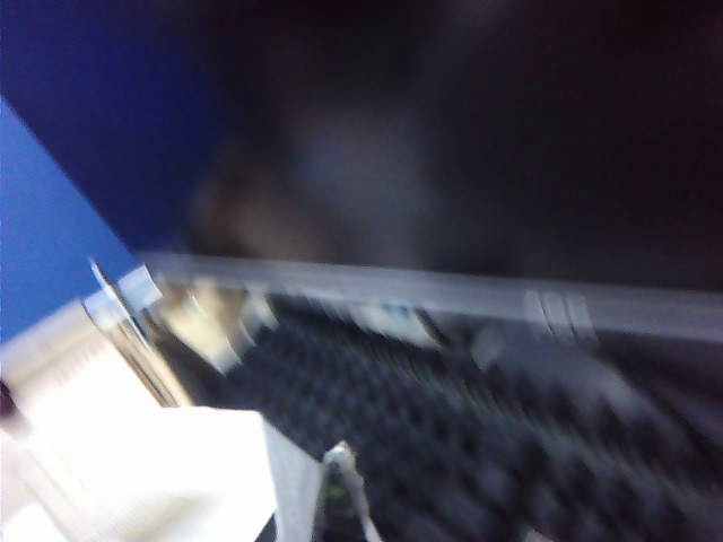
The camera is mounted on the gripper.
<question>Camera distance of the point at (434, 333) in millimetres? Tell me briefly.</question>
<answer>358 millimetres from the camera.</answer>
<question>If I'm looking through this camera, how far away is the point at (491, 53) in millimetres? Tell me briefly.</question>
<answer>Approximately 137 millimetres.</answer>
<question>Which is further off, the point at (705, 439) or the point at (383, 116)? Tell me briefly.</question>
<answer>the point at (705, 439)</answer>
<question>how far the point at (649, 303) from the point at (434, 333)
Give it in millimetres. Tell me briefly.</question>
<answer>~204 millimetres</answer>
<question>From this vantage point, how far off is the point at (649, 303) in millimetres? Tell me briefly.</question>
<answer>About 161 millimetres.</answer>
<question>Calculate the distance from the point at (705, 439) to the point at (383, 116). Give it in millimetres. Tell me briefly.</question>
<answer>Roughly 197 millimetres.</answer>
<question>I'm checking: the point at (464, 114) further than 300 millimetres from the camera?</question>
<answer>no</answer>
<question>Please tell me the depth of the point at (609, 124) as seen from the camera. Give it in millimetres. Answer in a sentence.</question>
<answer>The depth is 133 millimetres.</answer>
